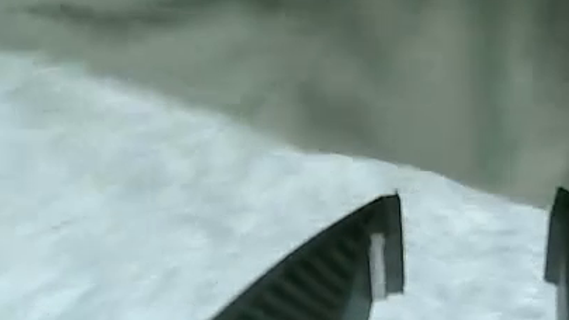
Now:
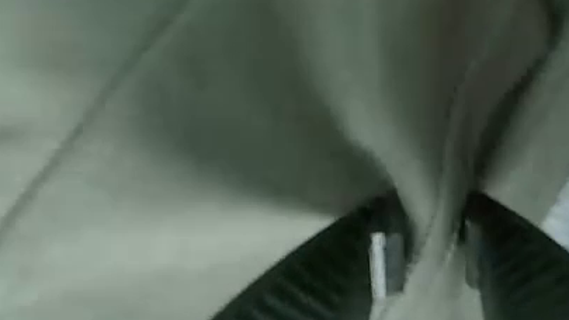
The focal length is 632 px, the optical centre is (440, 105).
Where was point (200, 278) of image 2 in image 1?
[430, 81]
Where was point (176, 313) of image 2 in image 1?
[414, 108]
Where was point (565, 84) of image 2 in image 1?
out of view
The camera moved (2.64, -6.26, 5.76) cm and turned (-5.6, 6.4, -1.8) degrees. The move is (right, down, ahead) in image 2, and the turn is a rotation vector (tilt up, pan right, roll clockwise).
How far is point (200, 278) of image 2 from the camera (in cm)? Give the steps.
Same point in image 1: (430, 81)
Lens distortion: small
Corrected for the turn = (430, 81) rotated by (5.6, -6.4, 1.8) degrees = (360, 17)
Disparity in y = 17 - 278 = -261 px
Pixels from centre = 17 - 105 = -88 px
Depth = (focal length · move down - pixels from centre · move ahead) / disparity = (632 · (-6.26) - (-88) · 5.76) / (-261) = (-3956.32 - (-506.88)) / (-261) = -3449.44 / (-261) = 13.2 cm
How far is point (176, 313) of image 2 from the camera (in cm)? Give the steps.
Same point in image 1: (414, 108)
Lens distortion: small
Corrected for the turn = (414, 108) rotated by (5.6, -6.4, 1.8) degrees = (343, 44)
Disparity in y = 44 - 313 = -269 px
Pixels from centre = 44 - 105 = -61 px
Depth = (focal length · move down - pixels from centre · move ahead) / disparity = (632 · (-6.26) - (-61) · 5.76) / (-269) = (-3956.32 - (-351.36)) / (-269) = -3604.96 / (-269) = 13.4 cm
